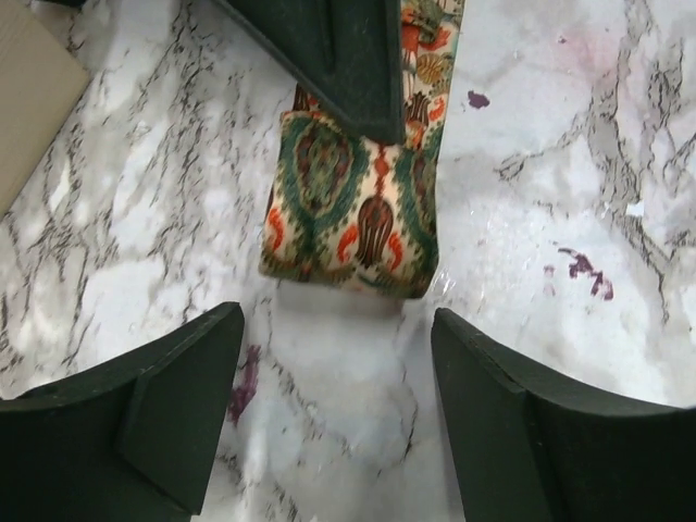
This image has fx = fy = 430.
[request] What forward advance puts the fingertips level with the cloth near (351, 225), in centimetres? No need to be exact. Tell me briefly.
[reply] The approach depth from the fingertips to the cloth near (351, 225) is about 1 centimetre.
